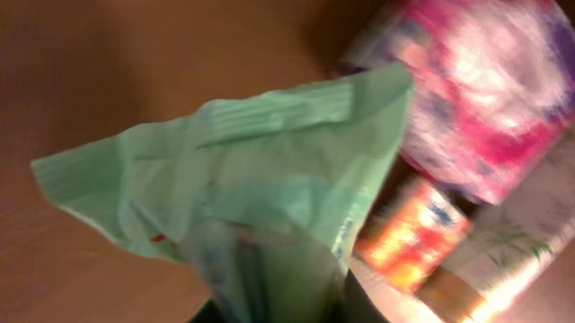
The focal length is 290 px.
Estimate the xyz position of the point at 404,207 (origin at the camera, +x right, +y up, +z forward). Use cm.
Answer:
(8.8, -3.5, 21.3)

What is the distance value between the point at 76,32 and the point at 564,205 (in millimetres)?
362

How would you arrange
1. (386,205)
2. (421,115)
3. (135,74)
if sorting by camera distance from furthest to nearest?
(386,205) → (135,74) → (421,115)

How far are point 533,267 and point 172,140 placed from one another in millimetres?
308

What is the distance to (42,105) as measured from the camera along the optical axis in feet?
0.614

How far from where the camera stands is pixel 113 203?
0.268 meters

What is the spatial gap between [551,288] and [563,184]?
0.118m

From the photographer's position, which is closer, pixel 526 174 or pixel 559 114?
pixel 559 114

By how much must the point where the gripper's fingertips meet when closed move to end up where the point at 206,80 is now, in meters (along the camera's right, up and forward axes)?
(-0.055, 0.091, 0.109)

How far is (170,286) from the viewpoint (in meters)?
0.210

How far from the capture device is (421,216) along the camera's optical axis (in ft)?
0.694

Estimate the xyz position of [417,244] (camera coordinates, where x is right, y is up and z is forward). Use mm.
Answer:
(97, -62, 213)

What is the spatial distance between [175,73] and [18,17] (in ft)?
0.321

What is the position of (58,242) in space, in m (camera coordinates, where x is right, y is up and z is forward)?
(-0.153, -0.056, 0.195)

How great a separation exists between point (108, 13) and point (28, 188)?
4.98 inches

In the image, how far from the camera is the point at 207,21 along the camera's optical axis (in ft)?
0.659

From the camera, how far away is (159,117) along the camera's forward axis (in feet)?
0.655

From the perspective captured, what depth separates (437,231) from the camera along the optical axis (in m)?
0.215

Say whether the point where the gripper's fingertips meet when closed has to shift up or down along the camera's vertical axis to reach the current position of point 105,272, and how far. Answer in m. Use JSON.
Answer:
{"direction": "down", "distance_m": 0.043}

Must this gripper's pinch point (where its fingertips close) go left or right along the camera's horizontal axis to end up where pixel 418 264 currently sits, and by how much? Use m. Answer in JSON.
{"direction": "right", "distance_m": 0.098}

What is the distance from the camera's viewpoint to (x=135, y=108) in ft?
0.645

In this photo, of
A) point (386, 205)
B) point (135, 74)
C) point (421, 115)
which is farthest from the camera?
point (386, 205)

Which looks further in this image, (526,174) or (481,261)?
(526,174)

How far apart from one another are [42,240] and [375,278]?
0.243 metres

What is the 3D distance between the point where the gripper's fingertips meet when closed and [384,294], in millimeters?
183

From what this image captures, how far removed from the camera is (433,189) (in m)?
0.211
